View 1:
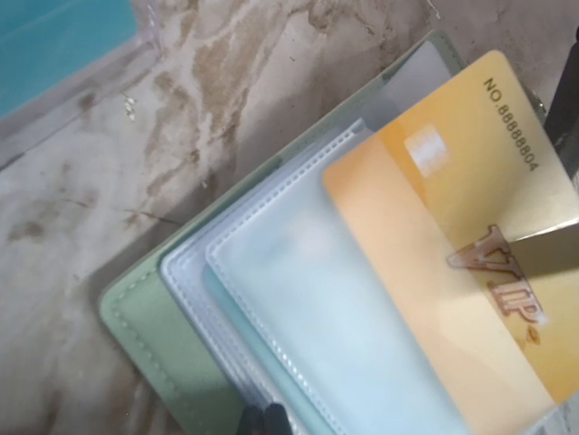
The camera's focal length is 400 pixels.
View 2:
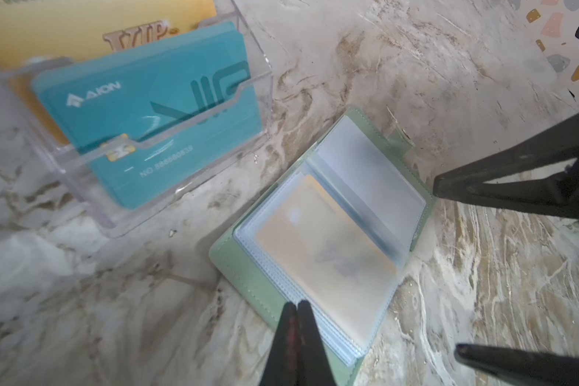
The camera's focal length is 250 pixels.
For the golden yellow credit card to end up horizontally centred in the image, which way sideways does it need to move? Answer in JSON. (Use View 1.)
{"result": "left"}
